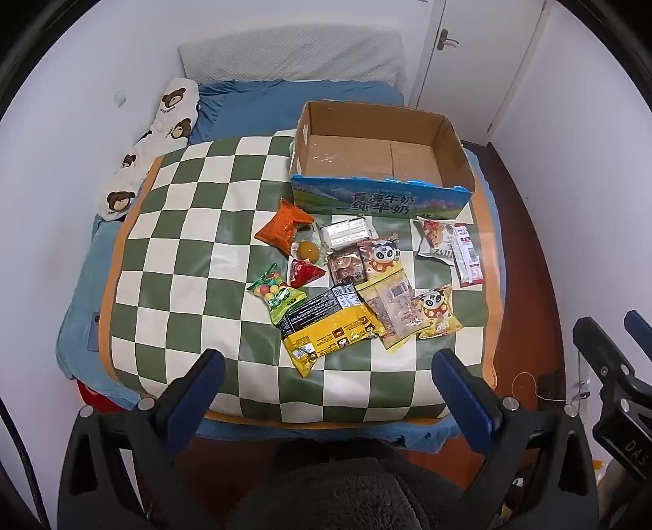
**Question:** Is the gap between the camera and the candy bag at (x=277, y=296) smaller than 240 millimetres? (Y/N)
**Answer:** N

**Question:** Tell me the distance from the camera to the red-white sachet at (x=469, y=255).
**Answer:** 432 millimetres

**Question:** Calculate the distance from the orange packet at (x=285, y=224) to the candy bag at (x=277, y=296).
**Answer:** 128 millimetres

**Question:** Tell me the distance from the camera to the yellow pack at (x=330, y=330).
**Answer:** 399 millimetres

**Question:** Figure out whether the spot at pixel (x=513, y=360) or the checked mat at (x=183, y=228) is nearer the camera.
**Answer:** The checked mat at (x=183, y=228)

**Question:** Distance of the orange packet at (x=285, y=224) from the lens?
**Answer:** 438 millimetres

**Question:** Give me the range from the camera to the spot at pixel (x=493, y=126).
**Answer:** 1533 millimetres

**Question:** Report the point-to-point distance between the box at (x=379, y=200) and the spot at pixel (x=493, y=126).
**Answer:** 2136 millimetres

